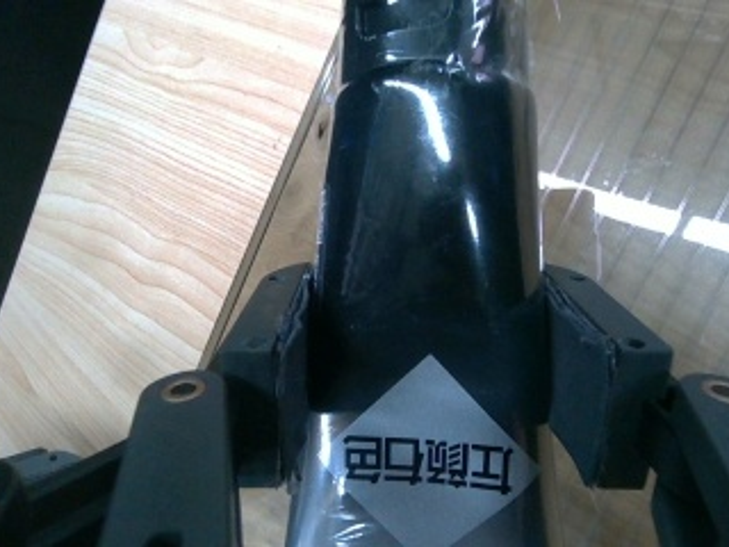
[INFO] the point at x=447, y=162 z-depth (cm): 8.4
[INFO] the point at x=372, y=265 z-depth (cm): 8.6
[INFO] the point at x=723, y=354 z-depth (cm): 14.6
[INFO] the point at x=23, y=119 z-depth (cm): 95.0
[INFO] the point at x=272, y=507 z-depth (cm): 22.3
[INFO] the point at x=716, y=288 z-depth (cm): 14.8
